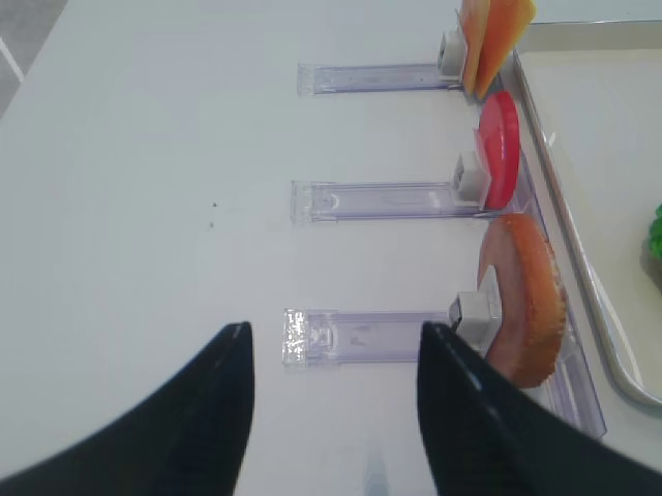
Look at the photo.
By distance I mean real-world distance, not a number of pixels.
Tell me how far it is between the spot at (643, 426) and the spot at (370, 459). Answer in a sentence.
The spot at (643, 426) and the spot at (370, 459) are 0.158m apart.
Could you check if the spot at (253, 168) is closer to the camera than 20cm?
no
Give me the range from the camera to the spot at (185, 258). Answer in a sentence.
The distance from the camera to the spot at (185, 258) is 0.371m.
